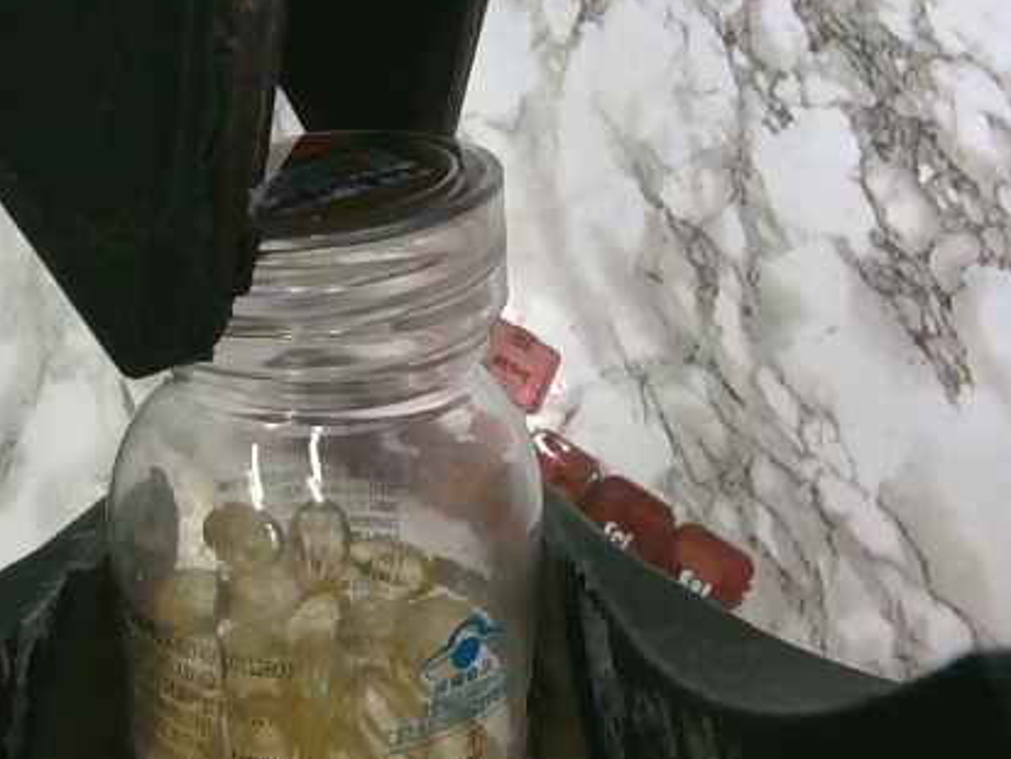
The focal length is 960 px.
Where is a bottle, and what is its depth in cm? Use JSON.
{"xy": [329, 488], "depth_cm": 9.4}
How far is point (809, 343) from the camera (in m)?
0.35
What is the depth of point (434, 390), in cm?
9.7
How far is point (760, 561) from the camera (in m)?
0.33
